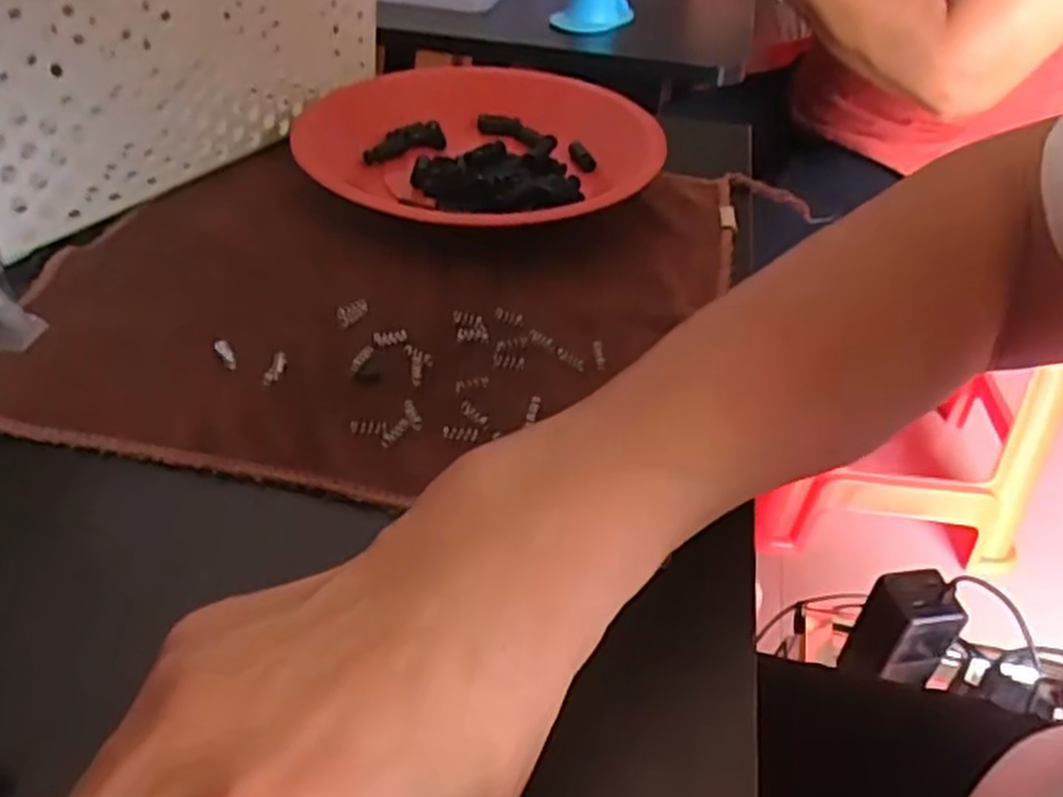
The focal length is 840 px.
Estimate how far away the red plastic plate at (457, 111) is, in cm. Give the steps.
Edge pixels: (289, 145), (665, 145)
Real size: about 20.8 cm
Apparent size = 665 - 289 = 376 px
Distance from the camera = focal length * real size / apparent size = 840 * 20.8 / 376 = 46.5 cm
